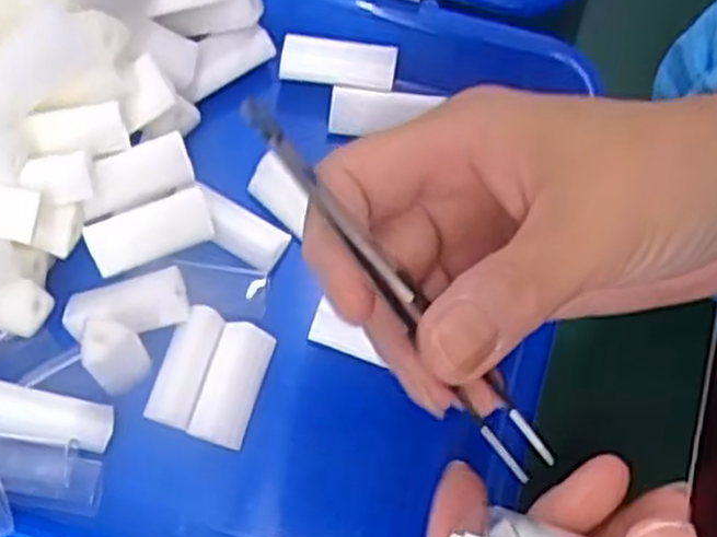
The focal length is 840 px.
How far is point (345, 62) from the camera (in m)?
0.334
